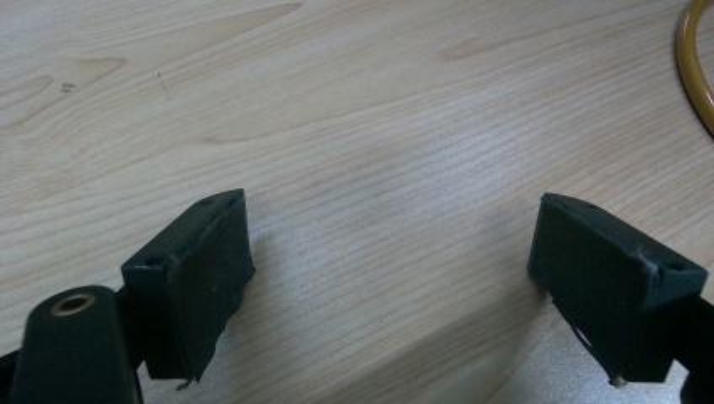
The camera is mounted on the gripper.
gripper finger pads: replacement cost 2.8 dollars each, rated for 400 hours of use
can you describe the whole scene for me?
a pale wood-grain surface fills most of the view, with two dark gripper fingers reaching in from the lower left and lower right. the space between the fingers is empty. part of a curved, yellowish-brown object shows at the top right edge.
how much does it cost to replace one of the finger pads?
each finger pad costs 2.8 dollars to replace.
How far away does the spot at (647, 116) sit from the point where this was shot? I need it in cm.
~15.2 centimeters.
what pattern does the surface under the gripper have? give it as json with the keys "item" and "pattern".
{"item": "tabletop", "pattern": "wood grain"}
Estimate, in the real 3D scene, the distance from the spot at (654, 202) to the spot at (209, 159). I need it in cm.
~16.8 centimeters.
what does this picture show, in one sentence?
it shows a gripper's two dark fingers held open over a light wooden-looking surface, with a bit of a curved yellowish-brown object at the top right.
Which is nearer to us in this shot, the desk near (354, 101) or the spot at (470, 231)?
The spot at (470, 231).
